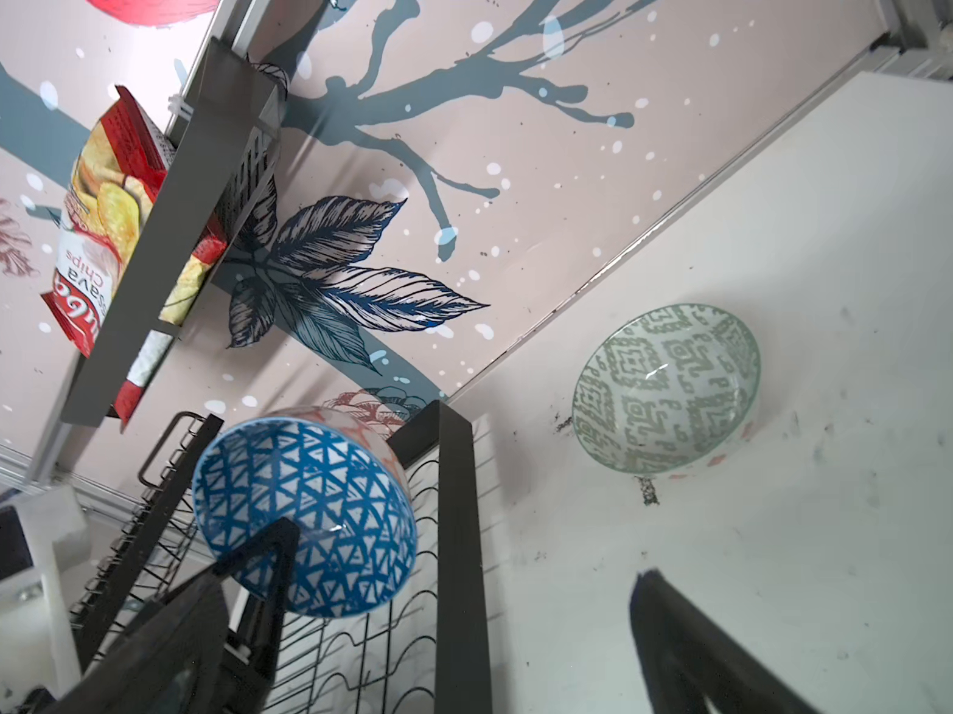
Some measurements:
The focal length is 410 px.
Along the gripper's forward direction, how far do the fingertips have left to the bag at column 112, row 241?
33.0 centimetres.
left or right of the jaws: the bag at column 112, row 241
Hmm, left.
